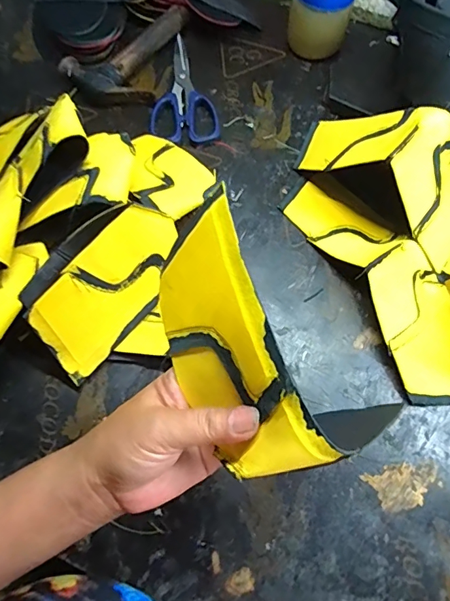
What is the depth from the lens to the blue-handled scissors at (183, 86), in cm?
55.5
